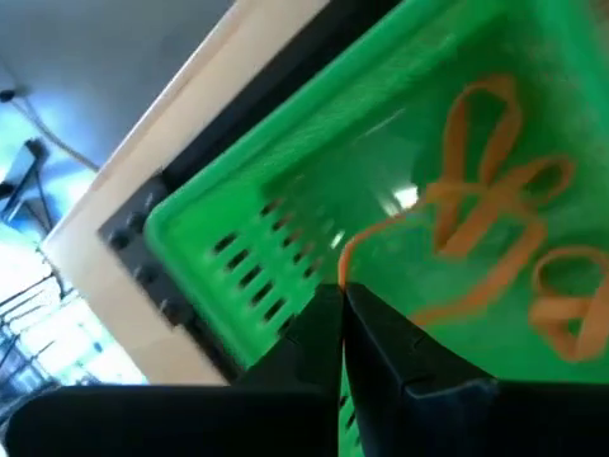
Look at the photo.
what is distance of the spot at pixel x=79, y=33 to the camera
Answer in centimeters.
133.9cm

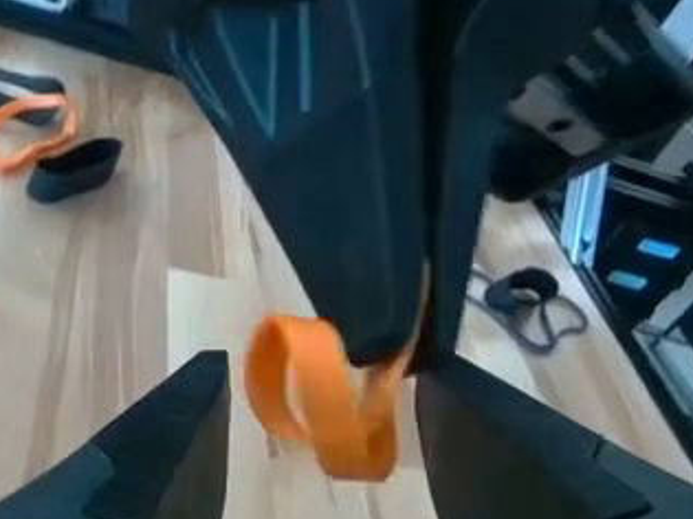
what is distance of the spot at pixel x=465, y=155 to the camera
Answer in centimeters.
11.3cm

